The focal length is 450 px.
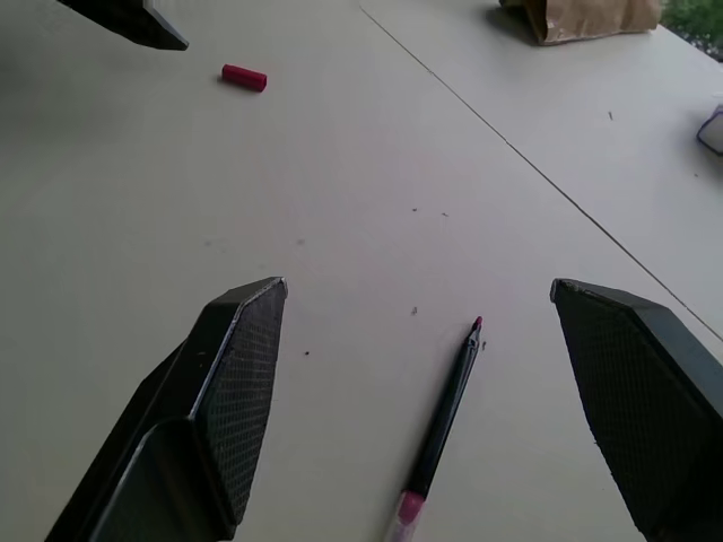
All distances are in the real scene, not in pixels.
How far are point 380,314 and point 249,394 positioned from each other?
0.542ft

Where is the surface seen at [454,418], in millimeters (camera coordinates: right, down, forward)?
(46, 69, 208)

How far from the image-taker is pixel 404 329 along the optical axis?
234 mm

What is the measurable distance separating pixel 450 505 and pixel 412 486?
1.8cm

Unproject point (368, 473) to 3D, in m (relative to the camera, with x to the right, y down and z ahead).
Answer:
(0.006, 0.088, 0.191)

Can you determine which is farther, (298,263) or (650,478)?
(298,263)

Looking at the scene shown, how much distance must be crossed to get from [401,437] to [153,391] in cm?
16.1

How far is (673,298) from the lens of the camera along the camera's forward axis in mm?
279

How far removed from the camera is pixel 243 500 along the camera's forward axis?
7.2cm

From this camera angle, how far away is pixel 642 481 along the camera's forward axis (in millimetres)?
68

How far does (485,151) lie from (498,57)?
0.515 feet

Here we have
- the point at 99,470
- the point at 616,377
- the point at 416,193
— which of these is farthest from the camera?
the point at 416,193

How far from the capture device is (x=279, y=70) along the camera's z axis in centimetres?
35.1

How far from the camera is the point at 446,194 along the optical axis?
301 mm

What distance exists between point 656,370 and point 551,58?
47.5cm

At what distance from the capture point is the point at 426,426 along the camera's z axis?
0.681 ft

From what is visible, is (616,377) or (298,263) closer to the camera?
(616,377)

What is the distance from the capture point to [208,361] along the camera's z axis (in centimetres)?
6.4

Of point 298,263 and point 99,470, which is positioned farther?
point 298,263

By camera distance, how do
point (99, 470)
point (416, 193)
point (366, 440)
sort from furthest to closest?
point (416, 193), point (366, 440), point (99, 470)

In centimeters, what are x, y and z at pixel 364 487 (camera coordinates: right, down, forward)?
(0.4, 9.2, 18.8)

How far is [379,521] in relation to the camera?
18.2 cm
